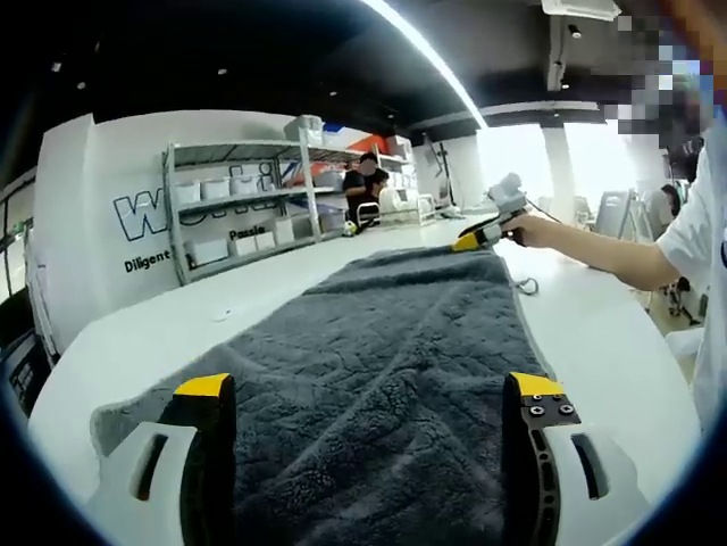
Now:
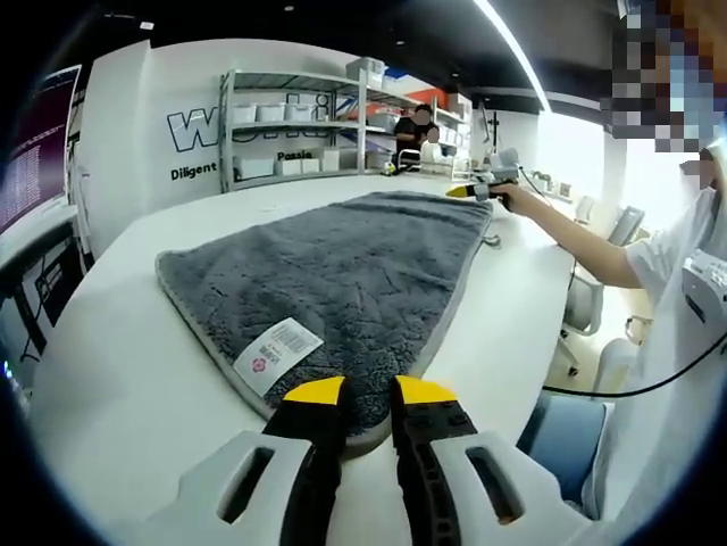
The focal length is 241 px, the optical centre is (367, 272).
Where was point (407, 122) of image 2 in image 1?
[354, 175]
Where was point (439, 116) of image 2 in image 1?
[382, 162]
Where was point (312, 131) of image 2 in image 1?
[261, 203]
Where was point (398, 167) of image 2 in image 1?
[359, 225]
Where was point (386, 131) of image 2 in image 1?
[335, 189]
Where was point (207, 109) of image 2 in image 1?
[152, 191]
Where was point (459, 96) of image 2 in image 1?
[397, 137]
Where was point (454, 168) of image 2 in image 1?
[420, 212]
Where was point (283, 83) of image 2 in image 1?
[224, 155]
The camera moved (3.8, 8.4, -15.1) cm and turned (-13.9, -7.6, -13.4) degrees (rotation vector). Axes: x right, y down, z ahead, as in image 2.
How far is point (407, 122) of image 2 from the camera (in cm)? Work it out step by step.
Same point in image 1: (354, 175)
Lens distortion: too large to triangulate
Estimated depth ≈ 266.1 cm
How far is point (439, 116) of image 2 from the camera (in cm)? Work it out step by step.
Same point in image 1: (382, 162)
Lens distortion: too large to triangulate
Estimated depth ≈ 380.6 cm
